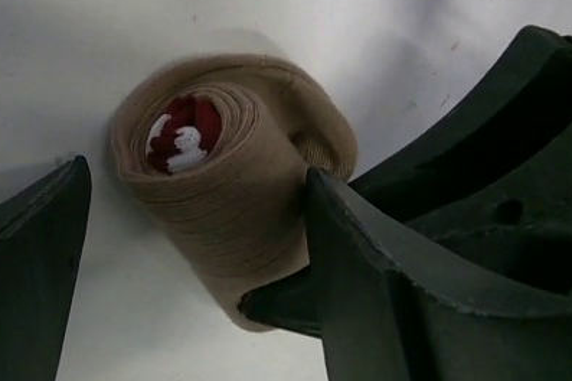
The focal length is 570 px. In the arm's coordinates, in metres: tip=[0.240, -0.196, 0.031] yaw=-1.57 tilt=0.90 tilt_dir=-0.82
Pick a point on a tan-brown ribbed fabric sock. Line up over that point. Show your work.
Tan-brown ribbed fabric sock: at (228, 209)
Spot straight below the gripper: (195, 176)
Offset right in the picture ~ 0.006 m
Offset up in the picture ~ -0.010 m
Picture right, in the arm's axes = (cos(yaw), sin(yaw)) = (cos(-1.57), sin(-1.57)) = (0.001, -1.000)
Picture up, in the arm's axes = (-sin(yaw), cos(yaw)) = (1.000, 0.001)
Move = offset right * picture right + offset up * picture up = 0.006 * (0.001, -1.000) + (-0.010) * (1.000, 0.001) = (-0.010, -0.006) m
Target = tip + move = (0.240, -0.196) + (-0.010, -0.006) = (0.230, -0.202) m
Length of the move = sqrt((-0.010)**2 + (-0.006)**2) = 0.012 m
Already lined up (within 0.02 m)? 0.012 < 0.02, so yes
